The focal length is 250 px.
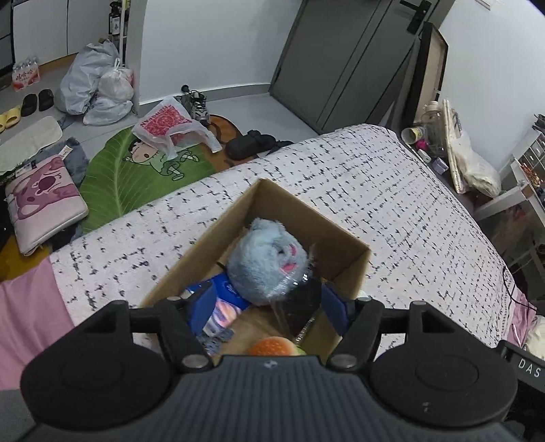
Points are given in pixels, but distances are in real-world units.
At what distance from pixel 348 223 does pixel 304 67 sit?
4.330ft

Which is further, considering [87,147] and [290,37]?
[290,37]

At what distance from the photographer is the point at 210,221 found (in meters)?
0.33

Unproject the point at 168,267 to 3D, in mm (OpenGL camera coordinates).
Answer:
(-120, -47, -281)

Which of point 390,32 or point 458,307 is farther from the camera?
point 390,32

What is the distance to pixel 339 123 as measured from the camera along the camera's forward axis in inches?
52.63

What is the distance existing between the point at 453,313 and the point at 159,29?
138.3 centimetres

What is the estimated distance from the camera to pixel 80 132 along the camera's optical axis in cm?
91.1

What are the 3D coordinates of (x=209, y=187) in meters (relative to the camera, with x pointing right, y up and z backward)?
(-0.089, 0.059, -0.366)

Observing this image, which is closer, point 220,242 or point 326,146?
point 220,242

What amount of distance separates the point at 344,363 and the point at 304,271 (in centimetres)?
20.4

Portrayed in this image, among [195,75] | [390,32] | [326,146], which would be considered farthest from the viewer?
[195,75]

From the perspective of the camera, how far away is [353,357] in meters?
0.06

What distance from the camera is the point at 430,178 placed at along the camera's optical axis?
61.7cm

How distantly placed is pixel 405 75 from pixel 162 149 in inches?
38.39

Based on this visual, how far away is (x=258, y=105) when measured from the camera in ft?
4.76

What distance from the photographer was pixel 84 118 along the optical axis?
918 millimetres

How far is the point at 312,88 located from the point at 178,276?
1.48 metres

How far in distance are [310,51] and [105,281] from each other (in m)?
1.54

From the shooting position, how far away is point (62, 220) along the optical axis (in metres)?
0.61

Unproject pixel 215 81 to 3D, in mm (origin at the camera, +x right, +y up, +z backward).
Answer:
(-310, 829, -1247)

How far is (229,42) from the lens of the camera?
107.2cm

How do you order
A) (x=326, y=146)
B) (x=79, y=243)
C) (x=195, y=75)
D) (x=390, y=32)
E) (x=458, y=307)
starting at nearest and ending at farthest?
(x=79, y=243) < (x=458, y=307) < (x=326, y=146) < (x=390, y=32) < (x=195, y=75)
